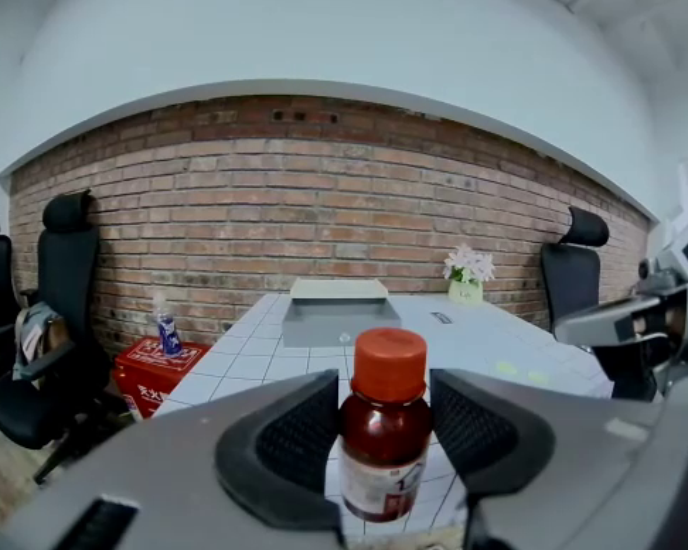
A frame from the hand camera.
**Question:** Depth difference? the surface at column 518, row 187 vs. the surface at column 411, row 419.
**Answer:** 25.1 inches

**Question:** How far is the surface at column 518, row 187 from the surface at column 487, row 159?
**Answer:** 8.2 inches

**Question:** What is the distance between the camera and the surface at column 314, row 82?
**Answer:** 20.2 inches

**Question:** Which one is more in the foreground, the surface at column 346, row 205 or the surface at column 363, row 453?
**Answer:** The surface at column 363, row 453

**Question:** Estimate the camera's range to the surface at column 487, row 159.
**Answer:** 27.1 inches

**Question:** the depth at the surface at column 540, row 221?
**Answer:** 29.5 inches

